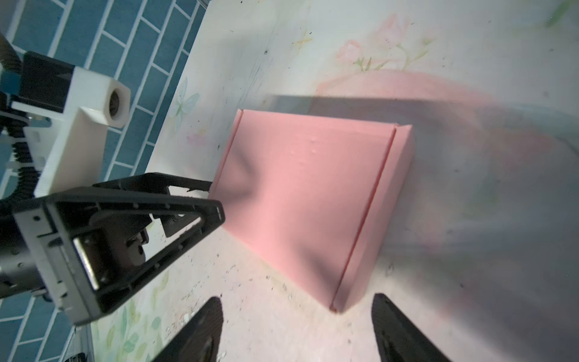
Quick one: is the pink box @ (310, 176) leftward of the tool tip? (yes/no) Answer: No
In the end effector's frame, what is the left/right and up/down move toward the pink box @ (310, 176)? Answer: Right 13mm and up 31mm
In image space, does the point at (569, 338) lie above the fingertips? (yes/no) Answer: No
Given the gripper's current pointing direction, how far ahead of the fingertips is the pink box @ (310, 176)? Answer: ~67mm
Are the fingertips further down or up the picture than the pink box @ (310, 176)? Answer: Down
